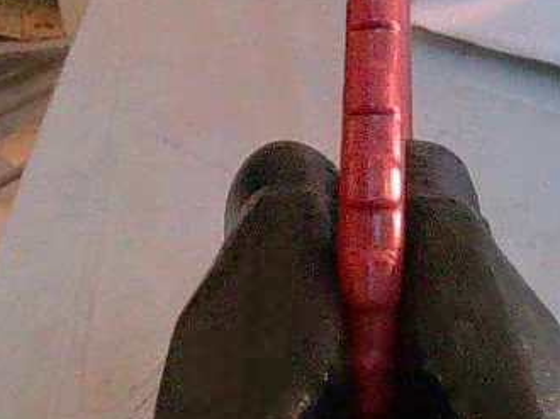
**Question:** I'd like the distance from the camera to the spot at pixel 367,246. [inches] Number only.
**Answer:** 3

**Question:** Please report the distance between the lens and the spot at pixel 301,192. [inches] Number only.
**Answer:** 3

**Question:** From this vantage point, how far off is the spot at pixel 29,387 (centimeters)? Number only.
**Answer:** 15

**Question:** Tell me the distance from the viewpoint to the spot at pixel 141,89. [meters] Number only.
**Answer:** 0.26

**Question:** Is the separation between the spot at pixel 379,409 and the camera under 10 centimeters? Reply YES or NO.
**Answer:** YES

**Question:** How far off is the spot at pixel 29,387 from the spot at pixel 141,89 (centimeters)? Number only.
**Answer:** 14

